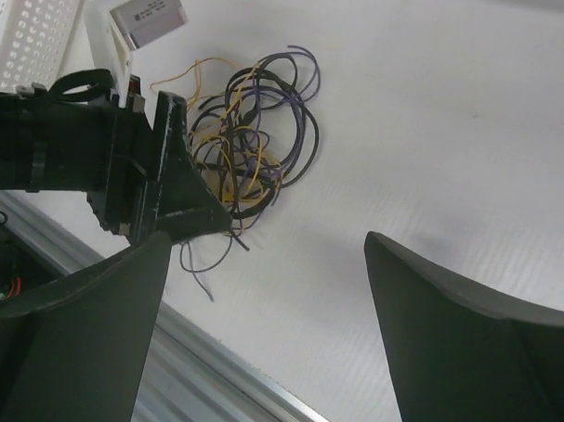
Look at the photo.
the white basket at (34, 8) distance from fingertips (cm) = 44.6
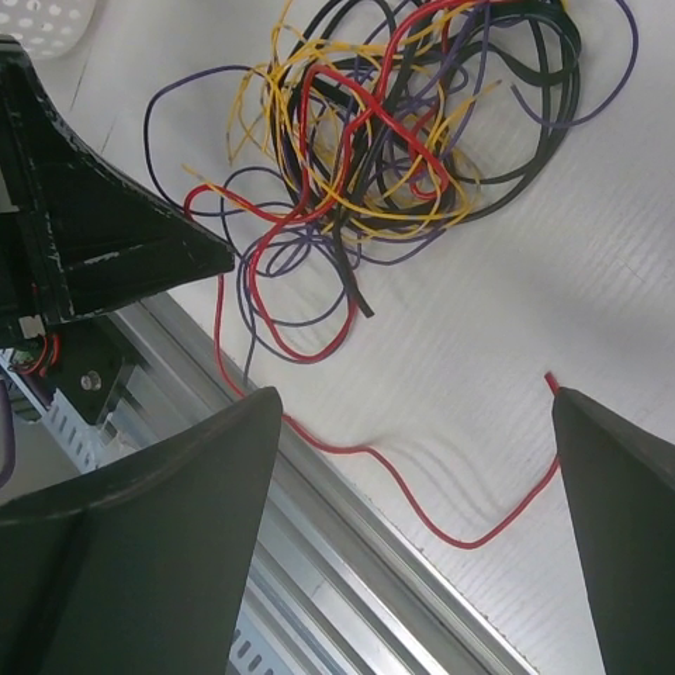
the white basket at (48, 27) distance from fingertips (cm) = 34.2
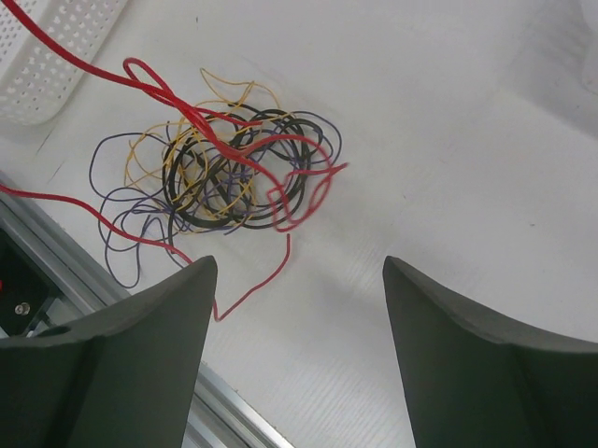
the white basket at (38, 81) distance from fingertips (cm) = 38.8
